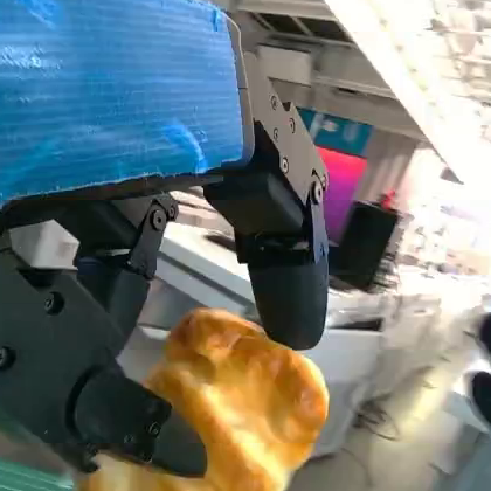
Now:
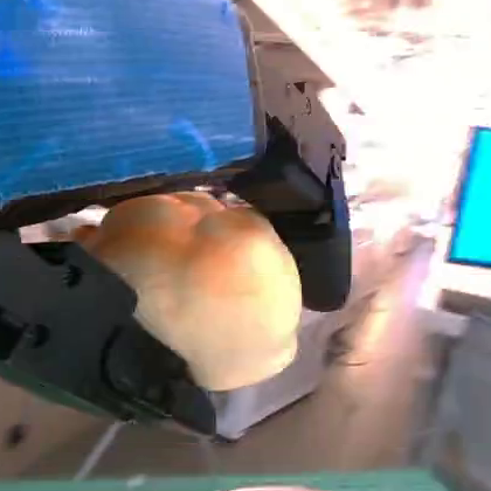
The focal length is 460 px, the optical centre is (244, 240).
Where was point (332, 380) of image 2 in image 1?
[357, 447]
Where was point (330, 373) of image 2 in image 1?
[356, 439]
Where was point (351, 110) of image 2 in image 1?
[444, 175]
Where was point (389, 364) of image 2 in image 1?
[425, 447]
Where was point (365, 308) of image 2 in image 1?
[412, 380]
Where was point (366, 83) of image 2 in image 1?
[464, 150]
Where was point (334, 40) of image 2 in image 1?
[439, 102]
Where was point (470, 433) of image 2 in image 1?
out of view
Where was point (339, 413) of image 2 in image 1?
[354, 483]
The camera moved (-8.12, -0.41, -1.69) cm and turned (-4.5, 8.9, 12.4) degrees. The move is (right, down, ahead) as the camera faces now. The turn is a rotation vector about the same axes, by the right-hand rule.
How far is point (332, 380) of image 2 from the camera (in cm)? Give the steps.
Same point in image 1: (357, 447)
Lens distortion: small
Without the rotation = (357, 447) rotated by (4.5, -8.9, -12.4) degrees = (317, 380)
Parallax in x = 317 − 332 = -15 px
Pixels from centre = 317 − 244 = 73 px
Depth = (focal length × move right − pixels from centre × move ahead) / parallax = (460 × (-8.12) − 73 × (-1.69)) / (-15) = (-3735.2 − (-123.37)) / (-15) = -3611.83 / (-15) = 240.8 cm
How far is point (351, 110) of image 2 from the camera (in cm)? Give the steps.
Same point in image 1: (444, 175)
Lens distortion: small
Without the rotation = (444, 175) rotated by (4.5, -8.9, -12.4) degrees = (346, 109)
Parallax in x = 346 − 351 = -5 px, too small to triangulate
Depth ≈ 528.1 cm
